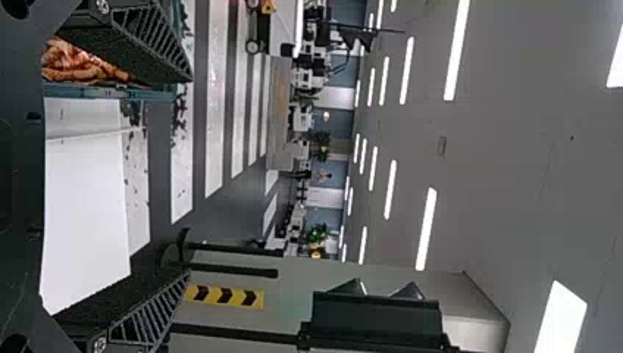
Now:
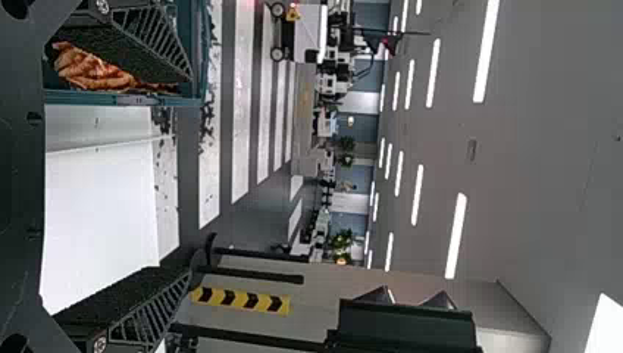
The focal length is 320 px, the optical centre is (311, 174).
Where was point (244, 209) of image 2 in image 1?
[218, 204]
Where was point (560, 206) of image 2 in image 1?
[521, 200]
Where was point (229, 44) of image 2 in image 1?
[203, 36]
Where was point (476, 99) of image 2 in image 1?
[447, 97]
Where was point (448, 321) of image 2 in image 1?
[417, 310]
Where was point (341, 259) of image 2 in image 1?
[316, 253]
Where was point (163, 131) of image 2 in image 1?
[133, 123]
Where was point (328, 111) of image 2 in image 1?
[304, 105]
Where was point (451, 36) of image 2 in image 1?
[424, 34]
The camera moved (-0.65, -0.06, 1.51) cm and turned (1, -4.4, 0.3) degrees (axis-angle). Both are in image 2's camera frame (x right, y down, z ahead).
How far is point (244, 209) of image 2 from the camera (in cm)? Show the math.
In image 1: (218, 204)
Lens distortion: small
Without the rotation = (218, 204) rotated by (-1, 4.4, -0.3) degrees = (244, 209)
Shift in x = 244 - 244 = 0 px, too small to triangulate
Depth by eye ~ 380.7 cm
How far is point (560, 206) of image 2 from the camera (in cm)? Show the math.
In image 1: (521, 200)
Lens distortion: small
Without the rotation = (521, 200) rotated by (-1, 4.4, -0.3) degrees = (559, 206)
Shift in x = 559 - 560 = -1 px, too small to triangulate
Depth by eye ~ 229.3 cm
